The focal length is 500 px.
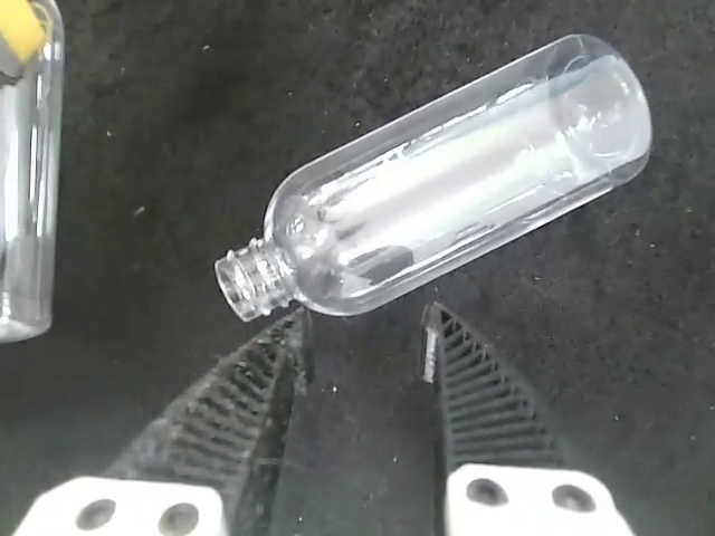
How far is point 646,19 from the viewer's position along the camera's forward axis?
0.159 m

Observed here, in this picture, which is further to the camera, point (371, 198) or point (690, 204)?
point (690, 204)

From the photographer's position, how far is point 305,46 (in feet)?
0.492

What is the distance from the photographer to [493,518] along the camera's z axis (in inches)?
2.86

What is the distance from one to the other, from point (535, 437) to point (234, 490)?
0.052 metres

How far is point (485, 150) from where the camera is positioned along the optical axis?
4.75 inches

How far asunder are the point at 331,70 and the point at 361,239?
61 millimetres

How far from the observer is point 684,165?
16.2 cm

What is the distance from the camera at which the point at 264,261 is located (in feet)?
0.416

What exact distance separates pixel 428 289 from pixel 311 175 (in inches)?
2.11

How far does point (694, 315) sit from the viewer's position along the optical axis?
165 millimetres

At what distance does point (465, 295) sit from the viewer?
0.158 m

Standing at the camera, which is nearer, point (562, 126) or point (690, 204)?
point (562, 126)

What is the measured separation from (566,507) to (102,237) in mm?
137

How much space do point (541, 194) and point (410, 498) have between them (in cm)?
10.2

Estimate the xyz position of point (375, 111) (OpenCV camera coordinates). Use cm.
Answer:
(0.3, -4.8, 15.3)

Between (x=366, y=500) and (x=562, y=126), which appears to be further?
(x=366, y=500)

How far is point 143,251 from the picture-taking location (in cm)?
14.9

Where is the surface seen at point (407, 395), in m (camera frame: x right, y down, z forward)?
(0.013, 0.040, 0.158)

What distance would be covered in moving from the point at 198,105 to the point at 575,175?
10.6 cm

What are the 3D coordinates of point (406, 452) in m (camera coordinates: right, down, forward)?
(0.012, 0.058, 0.159)
